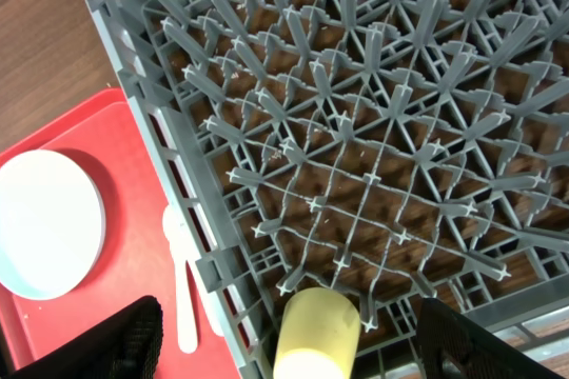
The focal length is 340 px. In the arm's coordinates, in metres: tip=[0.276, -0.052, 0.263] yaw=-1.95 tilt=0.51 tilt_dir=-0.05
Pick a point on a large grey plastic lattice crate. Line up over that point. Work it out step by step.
Large grey plastic lattice crate: pixel (384, 136)
Spot straight below the gripper: (336, 235)
Error right in the image ≈ 0.049 m
Error up in the image ≈ 0.104 m
Image right, in the arm's axes = (cos(yaw), sin(yaw)) = (cos(-1.95), sin(-1.95)) = (-0.370, -0.929)
Image up, in the arm's axes = (-sin(yaw), cos(yaw)) = (0.929, -0.370)
Move = error right * image right + error up * image up = 0.049 * (-0.370, -0.929) + 0.104 * (0.929, -0.370) = (0.078, -0.084) m
Goal = tip + move = (0.276, -0.052) + (0.078, -0.084) = (0.354, -0.136) m
Length of the move = sqrt(0.078^2 + (-0.084)^2) = 0.115 m
Lined up before moving (within 0.02 m)? 0.115 >= 0.02, so no
